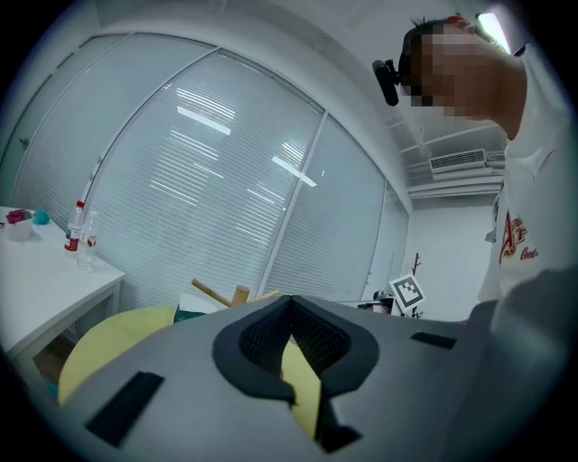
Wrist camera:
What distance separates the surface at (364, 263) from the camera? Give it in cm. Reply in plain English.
From the viewpoint of this photo, the surface at (364, 263) is 120.5cm away.
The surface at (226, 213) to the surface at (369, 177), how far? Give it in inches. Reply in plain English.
The estimated distance from the surface at (369, 177) to the surface at (226, 213) is 55.4in.
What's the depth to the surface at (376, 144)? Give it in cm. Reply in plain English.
The depth of the surface at (376, 144) is 138.2cm.
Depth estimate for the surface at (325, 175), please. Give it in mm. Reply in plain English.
In this image, the depth of the surface at (325, 175) is roughly 962mm.
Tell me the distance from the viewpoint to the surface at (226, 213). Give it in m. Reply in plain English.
The distance between the lens and the surface at (226, 213) is 0.655m.
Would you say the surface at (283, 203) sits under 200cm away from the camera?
yep
